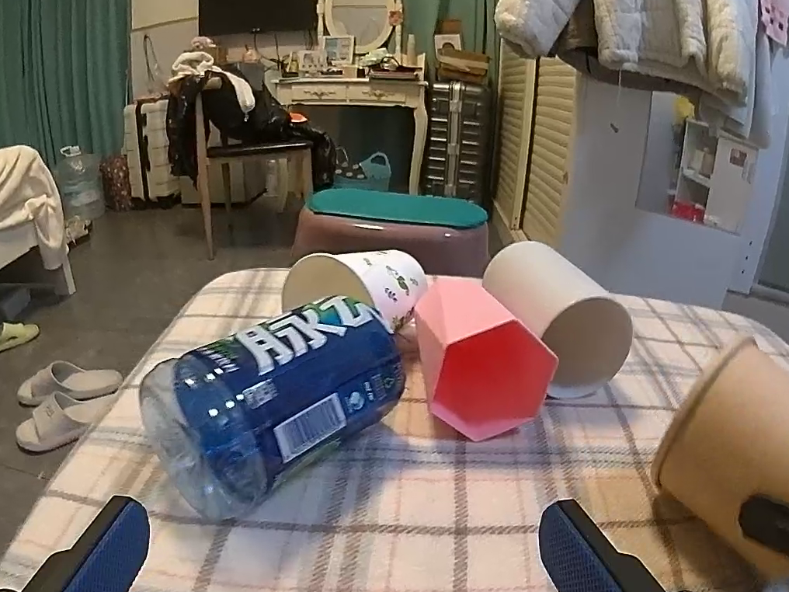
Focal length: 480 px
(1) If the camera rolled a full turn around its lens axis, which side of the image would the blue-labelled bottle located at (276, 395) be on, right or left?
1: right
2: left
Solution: 2
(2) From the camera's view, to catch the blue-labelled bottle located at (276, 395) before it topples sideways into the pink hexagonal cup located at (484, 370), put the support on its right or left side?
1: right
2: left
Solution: 1
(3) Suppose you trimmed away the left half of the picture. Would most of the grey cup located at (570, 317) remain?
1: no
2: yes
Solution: 2
